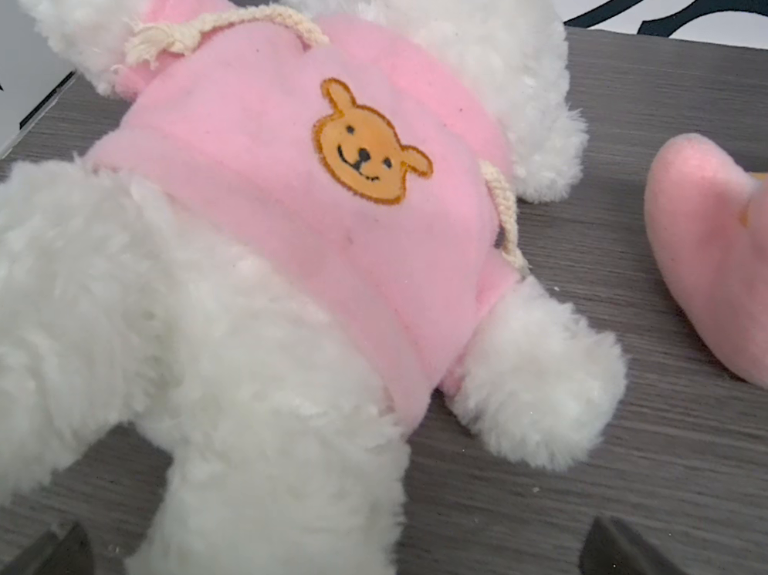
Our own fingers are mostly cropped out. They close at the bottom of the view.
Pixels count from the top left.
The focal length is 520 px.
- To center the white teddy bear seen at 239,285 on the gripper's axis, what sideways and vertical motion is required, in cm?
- left 1.9 centimeters / up 3.3 centimeters
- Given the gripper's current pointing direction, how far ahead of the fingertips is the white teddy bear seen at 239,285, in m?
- 0.035 meters
